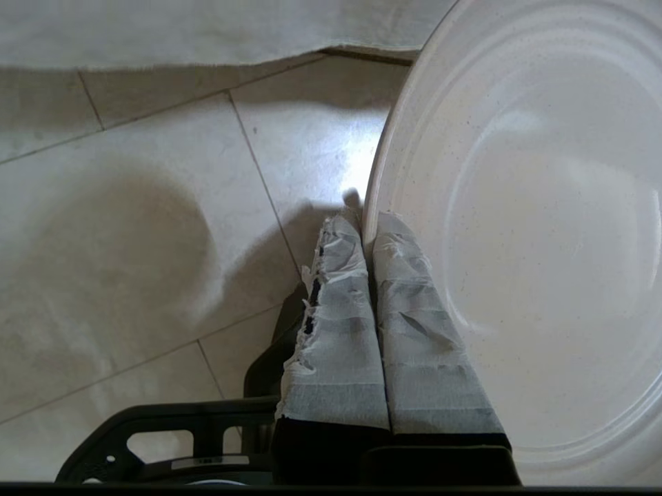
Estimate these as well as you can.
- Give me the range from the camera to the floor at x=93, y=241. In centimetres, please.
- The z-distance from the camera to the floor at x=93, y=241 is 62.6 cm.
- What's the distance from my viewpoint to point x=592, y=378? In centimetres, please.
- From the viewpoint of this photo, point x=592, y=378 is 18.2 cm away.
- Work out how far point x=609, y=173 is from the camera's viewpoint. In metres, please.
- The estimated depth of point x=609, y=173 from the camera is 0.171 m.
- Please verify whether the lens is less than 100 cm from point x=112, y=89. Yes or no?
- yes
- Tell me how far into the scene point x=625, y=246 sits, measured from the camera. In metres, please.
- In this image, the depth of point x=625, y=246 is roughly 0.179 m.
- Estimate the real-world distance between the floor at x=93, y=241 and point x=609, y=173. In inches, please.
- Measured point to point, the floor at x=93, y=241 and point x=609, y=173 are 24.9 in apart.
